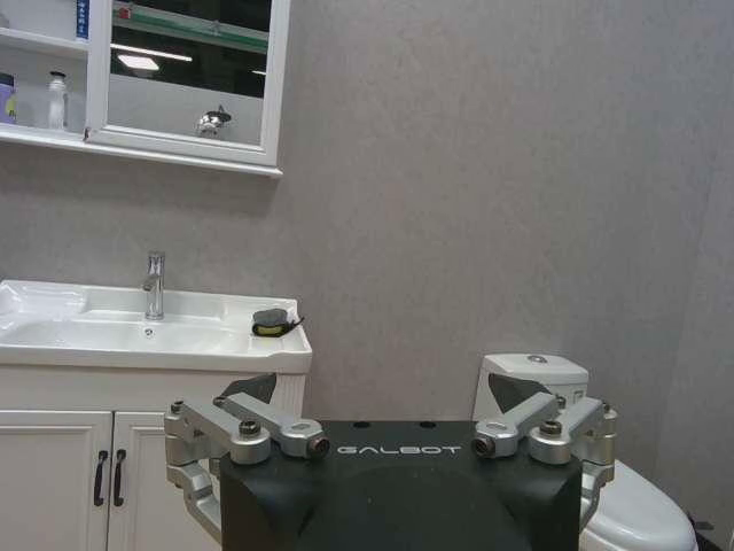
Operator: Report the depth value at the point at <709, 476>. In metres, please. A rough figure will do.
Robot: 1.64
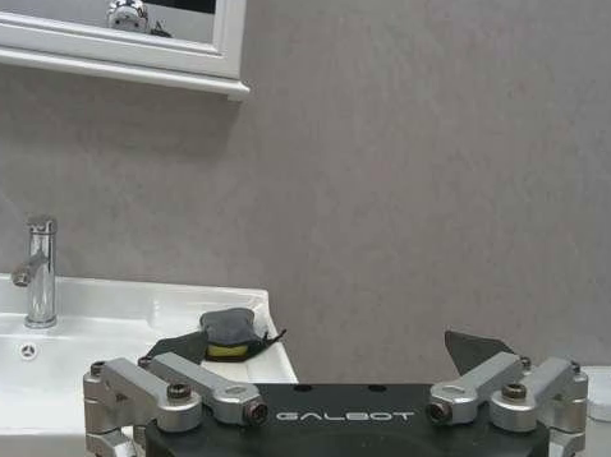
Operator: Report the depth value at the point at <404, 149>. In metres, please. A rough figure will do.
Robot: 1.03
